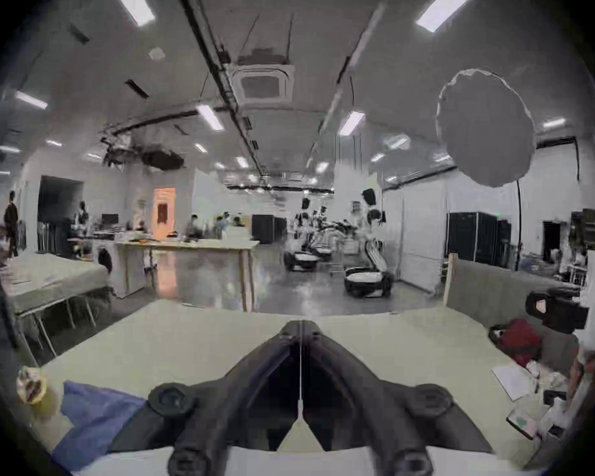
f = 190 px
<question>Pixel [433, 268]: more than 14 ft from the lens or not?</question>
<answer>No</answer>
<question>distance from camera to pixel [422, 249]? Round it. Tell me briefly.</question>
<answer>Pixel [422, 249] sits 8 ft from the camera.</answer>
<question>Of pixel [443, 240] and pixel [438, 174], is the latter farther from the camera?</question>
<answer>Yes</answer>
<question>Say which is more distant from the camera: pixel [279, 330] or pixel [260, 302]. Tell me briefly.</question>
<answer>Given pixel [279, 330] and pixel [260, 302], the farther one from the lens is pixel [260, 302].</answer>
